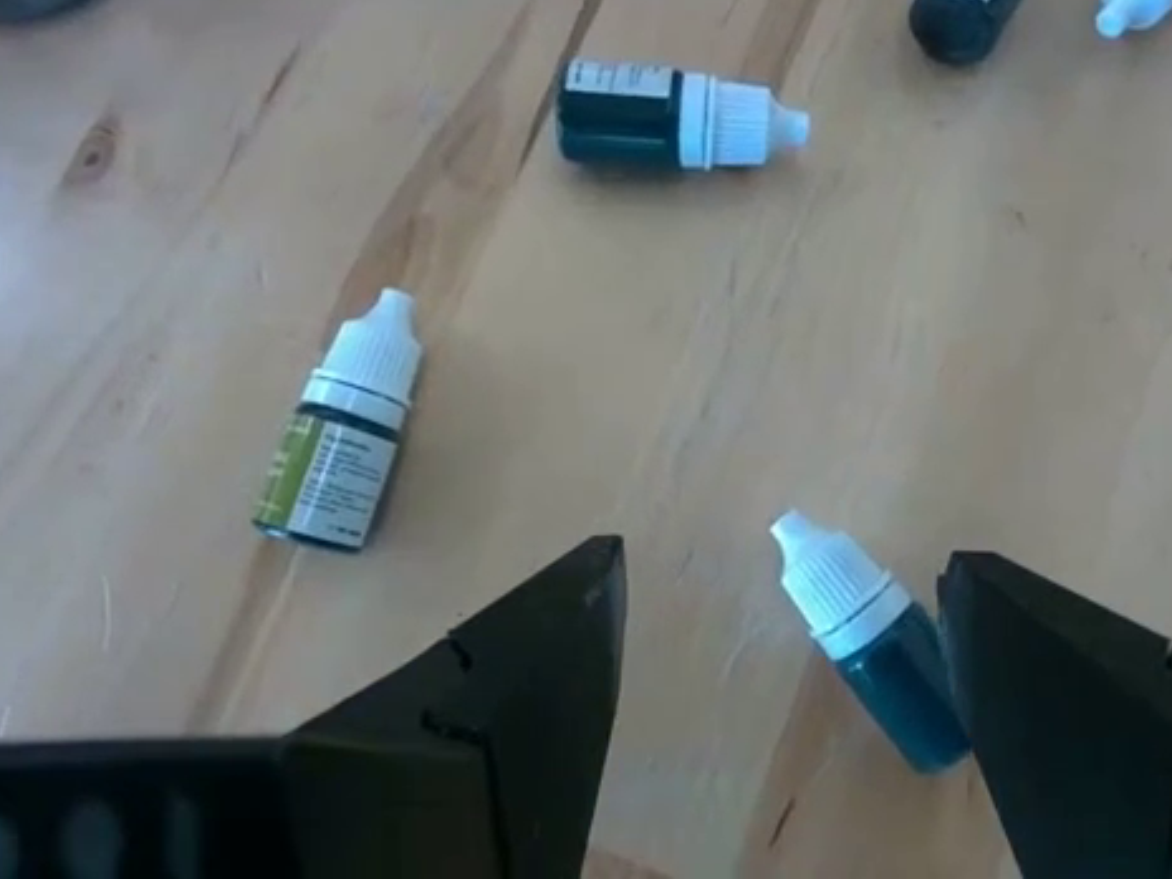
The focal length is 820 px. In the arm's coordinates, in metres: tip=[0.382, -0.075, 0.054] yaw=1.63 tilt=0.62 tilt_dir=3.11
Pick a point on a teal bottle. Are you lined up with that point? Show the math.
Teal bottle: at (870, 650)
Going straight down, the gripper lands at: (752, 597)
Error right in the image ≈ 0.017 m
Error up in the image ≈ -0.009 m
Image right, in the arm's axes = (cos(yaw), sin(yaw)) = (cos(1.63), sin(1.63)) = (-0.059, 0.998)
Image up, in the arm's axes = (-sin(yaw), cos(yaw)) = (-0.998, -0.059)
Move = error right · image right + error up · image up = 0.017 · (-0.059, 0.998) + (-0.009) · (-0.998, -0.059) = (0.008, 0.017) m
Goal = tip + move = (0.382, -0.075) + (0.008, 0.017) = (0.390, -0.058) m
Length of the move = √(0.008² + 0.017²) = 0.019 m
Lined up (within 0.02 m)? 0.019 < 0.02, so yes
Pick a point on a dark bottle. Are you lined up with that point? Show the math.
Dark bottle: at (665, 114)
Going straight down, the gripper lands at: (752, 597)
Error right in the image ≈ -0.018 m
Error up in the image ≈ 0.087 m
Image right, in the arm's axes = (cos(yaw), sin(yaw)) = (cos(1.63), sin(1.63)) = (-0.059, 0.998)
Image up, in the arm's axes = (-sin(yaw), cos(yaw)) = (-0.998, -0.059)
Move = error right · image right + error up · image up = -0.018 · (-0.059, 0.998) + 0.087 · (-0.998, -0.059) = (-0.086, -0.023) m
Goal = tip + move = (0.382, -0.075) + (-0.086, -0.023) = (0.296, -0.098) m
Length of the move = √((-0.086)² + (-0.023)²) = 0.089 m
Lined up (within 0.02 m)? 0.089 ≥ 0.02, so no
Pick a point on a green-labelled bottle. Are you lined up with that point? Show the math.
Green-labelled bottle: at (342, 430)
Going straight down, the gripper lands at: (752, 597)
Error right in the image ≈ -0.072 m
Error up in the image ≈ 0.026 m
Image right, in the arm's axes = (cos(yaw), sin(yaw)) = (cos(1.63), sin(1.63)) = (-0.059, 0.998)
Image up, in the arm's axes = (-sin(yaw), cos(yaw)) = (-0.998, -0.059)
Move = error right · image right + error up · image up = -0.072 · (-0.059, 0.998) + 0.026 · (-0.998, -0.059) = (-0.022, -0.073) m
Goal = tip + move = (0.382, -0.075) + (-0.022, -0.073) = (0.360, -0.148) m
Length of the move = √((-0.022)² + (-0.073)²) = 0.076 m
Lined up (within 0.02 m)? 0.076 ≥ 0.02, so no
